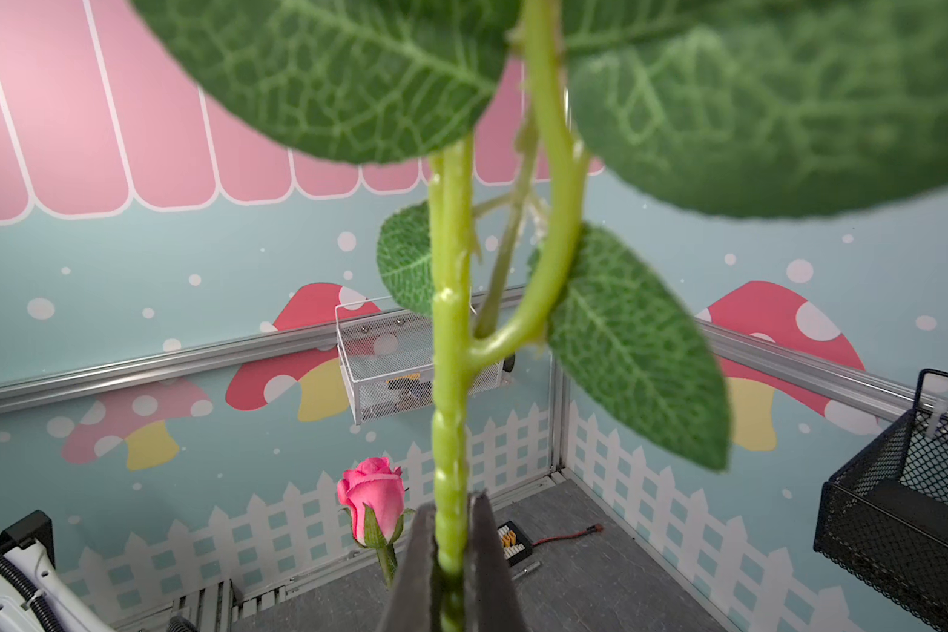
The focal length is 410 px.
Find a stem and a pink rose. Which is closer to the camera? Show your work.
Stem: pixel (450, 545), depth ≈ 7.9 cm
Pink rose: pixel (373, 484), depth ≈ 30.4 cm
Compare the depths: 7.9 < 30.4
Closer to the camera: stem
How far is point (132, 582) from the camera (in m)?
0.67
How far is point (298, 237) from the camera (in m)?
0.65
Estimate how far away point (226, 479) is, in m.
0.69
